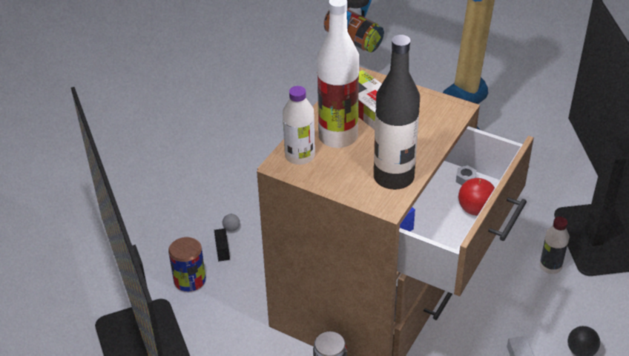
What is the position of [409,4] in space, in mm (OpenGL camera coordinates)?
(298, 542, -3037)

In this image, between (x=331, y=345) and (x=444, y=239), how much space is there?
31.1 cm

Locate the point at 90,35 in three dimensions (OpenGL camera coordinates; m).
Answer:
(-0.681, 0.433, -2.944)

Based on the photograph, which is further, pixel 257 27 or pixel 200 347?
pixel 257 27

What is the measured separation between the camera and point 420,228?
1890 mm

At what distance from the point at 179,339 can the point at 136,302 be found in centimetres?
30.5

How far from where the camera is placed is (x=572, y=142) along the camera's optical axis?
2546 mm

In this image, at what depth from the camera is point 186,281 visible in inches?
85.11

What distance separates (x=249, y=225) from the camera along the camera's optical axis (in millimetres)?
2343

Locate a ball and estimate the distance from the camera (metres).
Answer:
(584,341), 1.998 metres

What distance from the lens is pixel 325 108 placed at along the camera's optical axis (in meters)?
1.791

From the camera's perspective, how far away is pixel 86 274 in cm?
223.6

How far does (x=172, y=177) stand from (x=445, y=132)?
861mm

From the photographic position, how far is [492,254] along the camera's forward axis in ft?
7.411

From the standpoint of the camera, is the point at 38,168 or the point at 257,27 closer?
the point at 38,168

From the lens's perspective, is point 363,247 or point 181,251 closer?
point 363,247

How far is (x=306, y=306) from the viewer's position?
1.993 metres

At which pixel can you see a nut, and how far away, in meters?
(463, 173), 1.991 meters

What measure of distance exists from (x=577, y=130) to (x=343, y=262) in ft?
2.711
